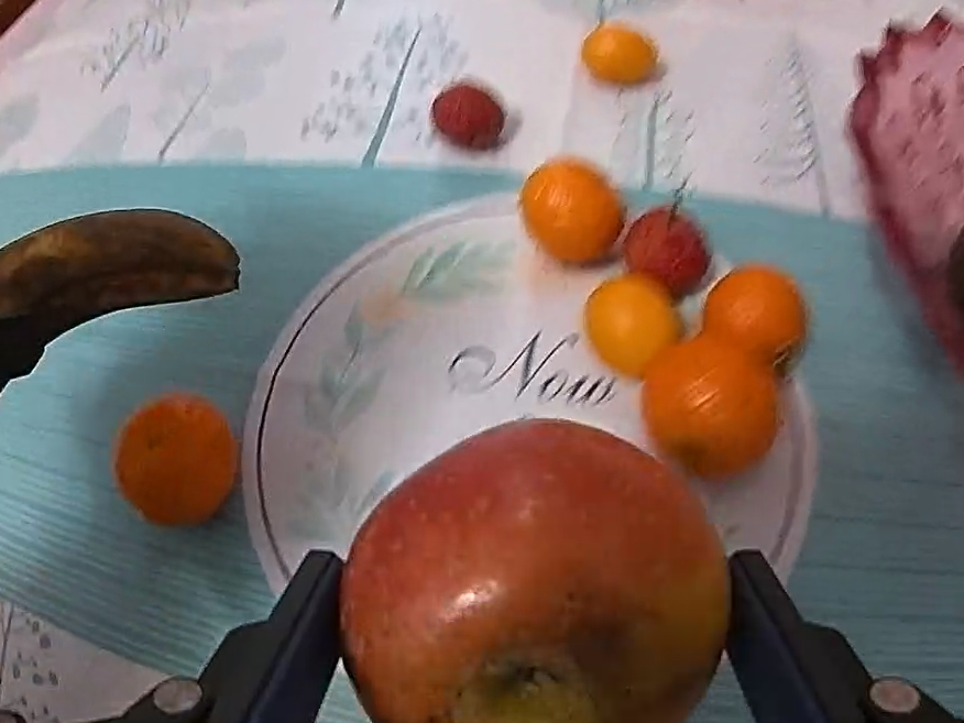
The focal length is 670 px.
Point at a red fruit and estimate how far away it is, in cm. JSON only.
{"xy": [469, 113], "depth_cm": 27.1}
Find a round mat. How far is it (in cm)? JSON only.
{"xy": [357, 397], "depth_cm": 23.7}
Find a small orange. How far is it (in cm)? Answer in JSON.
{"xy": [621, 53], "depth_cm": 29.0}
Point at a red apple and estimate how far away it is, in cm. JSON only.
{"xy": [538, 606], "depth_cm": 8.6}
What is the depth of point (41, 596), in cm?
20.2
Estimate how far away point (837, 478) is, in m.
0.216
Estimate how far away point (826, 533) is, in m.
0.207
